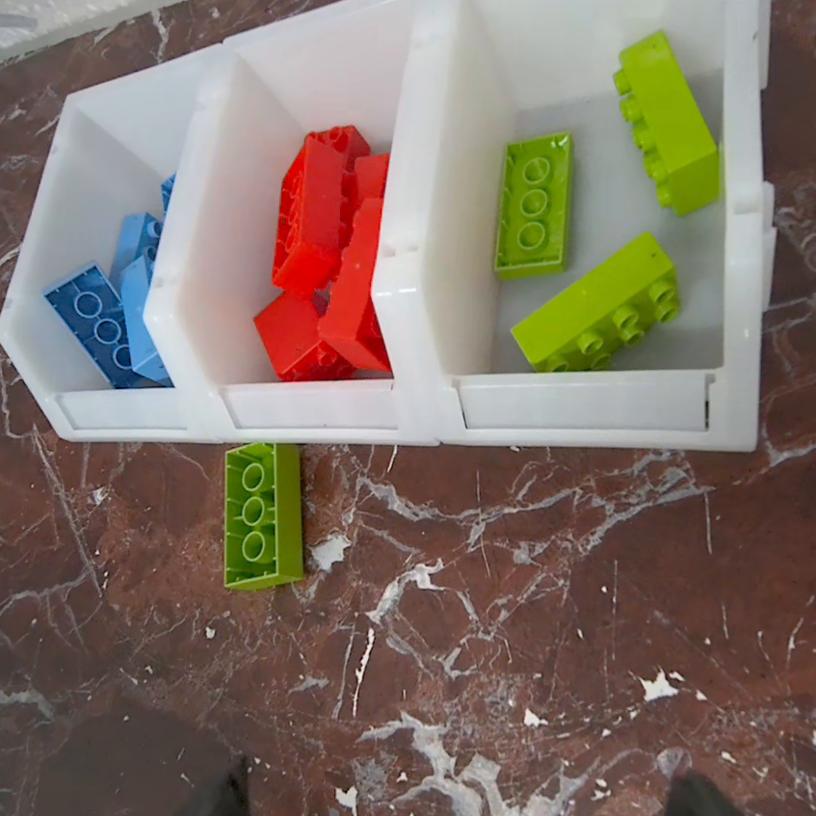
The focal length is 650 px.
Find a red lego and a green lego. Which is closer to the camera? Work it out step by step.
Red lego: at (301, 355), depth ≈ 30.7 cm
Green lego: at (673, 139), depth ≈ 25.8 cm
Compare the depths: 25.8 < 30.7
Answer: green lego
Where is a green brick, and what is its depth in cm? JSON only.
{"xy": [539, 163], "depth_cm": 30.4}
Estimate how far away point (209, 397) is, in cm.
30.7
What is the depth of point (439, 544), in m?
0.291
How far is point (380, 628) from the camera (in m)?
0.292
